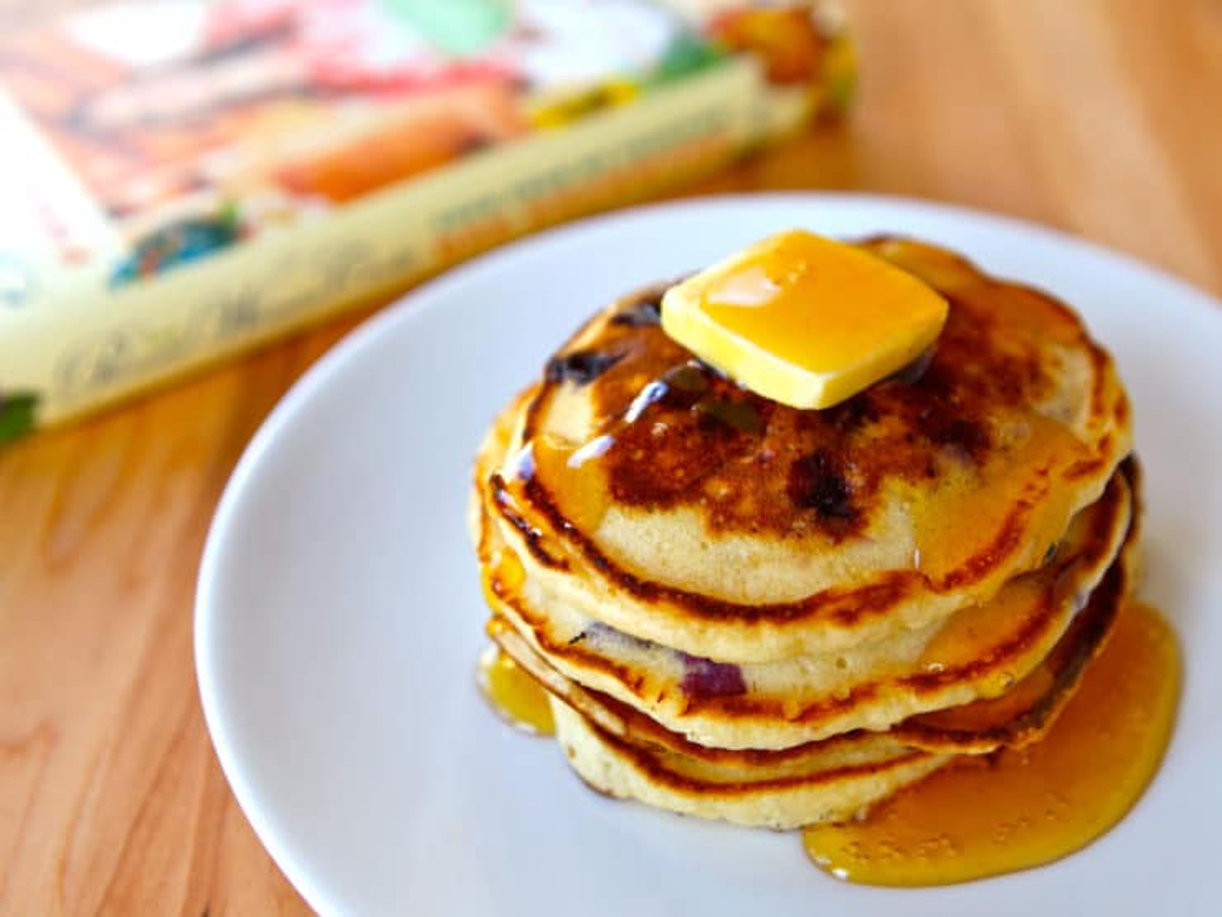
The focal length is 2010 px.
width of the pancake at 806,555 (cm): 10
the pat of butter at 805,319 span (cm): 4
estimated 3D distance, the pat of butter at 805,319 to the pancake at 806,555 (cm): 4
sensor-to-pancake at 806,555 distance (cm): 29
